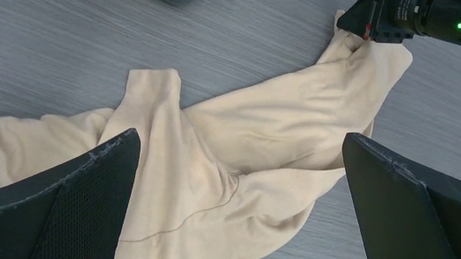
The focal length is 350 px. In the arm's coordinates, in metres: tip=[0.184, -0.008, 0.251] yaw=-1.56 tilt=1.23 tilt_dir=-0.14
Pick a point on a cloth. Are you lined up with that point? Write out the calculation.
Cloth: pixel (234, 164)
Where the gripper would land if lowered straight down: (162, 176)
Offset right in the image ≈ 0.088 m
Offset up in the image ≈ 0.020 m
Image right, in the arm's axes = (cos(yaw), sin(yaw)) = (cos(-1.56), sin(-1.56)) = (0.011, -1.000)
Image up, in the arm's axes = (-sin(yaw), cos(yaw)) = (1.000, 0.011)
Move = offset right × image right + offset up × image up = 0.088 × (0.011, -1.000) + 0.020 × (1.000, 0.011) = (0.021, -0.088) m
New position = tip + move = (0.184, -0.008) + (0.021, -0.088) = (0.205, -0.096) m
Length of the move = √(0.021² + (-0.088)²) = 0.090 m
Lined up (within 0.02 m)? 0.090 ≥ 0.02, so no
